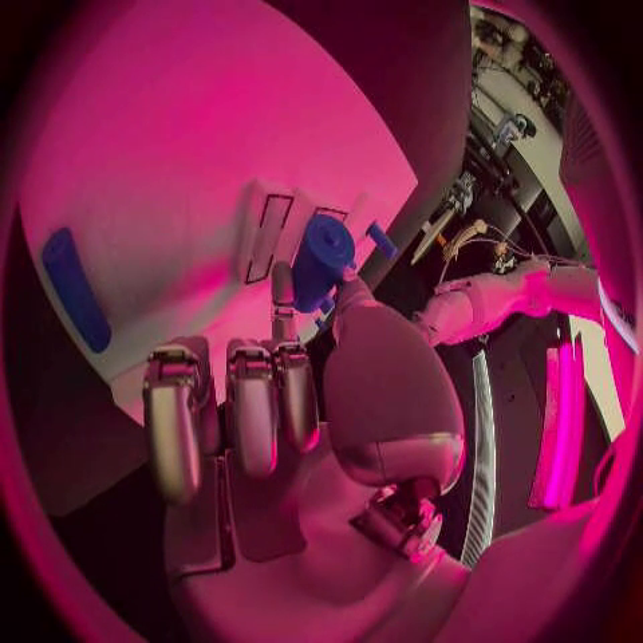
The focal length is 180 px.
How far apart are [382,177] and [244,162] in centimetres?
15.2

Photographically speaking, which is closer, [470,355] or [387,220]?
[387,220]

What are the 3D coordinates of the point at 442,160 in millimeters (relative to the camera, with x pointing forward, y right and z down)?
(243, 247, -252)

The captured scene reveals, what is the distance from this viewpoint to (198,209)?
0.233ft

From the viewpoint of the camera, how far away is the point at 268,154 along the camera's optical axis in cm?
7.7

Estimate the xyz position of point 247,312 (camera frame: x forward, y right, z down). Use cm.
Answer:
(16.8, -6.8, -0.6)

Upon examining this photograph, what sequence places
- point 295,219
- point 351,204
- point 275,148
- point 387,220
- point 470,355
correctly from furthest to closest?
1. point 470,355
2. point 387,220
3. point 351,204
4. point 295,219
5. point 275,148

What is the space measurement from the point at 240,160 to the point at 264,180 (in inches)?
0.75

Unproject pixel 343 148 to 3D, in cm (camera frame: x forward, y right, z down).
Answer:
(10.4, 1.9, -9.8)

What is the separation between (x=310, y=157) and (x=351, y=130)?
3.7cm

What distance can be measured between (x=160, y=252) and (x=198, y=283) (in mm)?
35

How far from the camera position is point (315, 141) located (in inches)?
3.44

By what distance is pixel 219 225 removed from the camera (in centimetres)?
8.6

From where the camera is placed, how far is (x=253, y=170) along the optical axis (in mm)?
78

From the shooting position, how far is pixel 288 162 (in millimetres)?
88

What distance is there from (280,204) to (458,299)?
0.388m

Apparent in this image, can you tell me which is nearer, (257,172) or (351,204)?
(257,172)

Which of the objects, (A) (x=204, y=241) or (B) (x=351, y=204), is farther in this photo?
(B) (x=351, y=204)

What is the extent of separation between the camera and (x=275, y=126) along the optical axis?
67 millimetres

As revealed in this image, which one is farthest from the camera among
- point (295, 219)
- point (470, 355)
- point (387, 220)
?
point (470, 355)

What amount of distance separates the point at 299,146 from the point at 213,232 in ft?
0.206

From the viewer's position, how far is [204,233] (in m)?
0.082

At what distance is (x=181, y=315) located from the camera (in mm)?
105
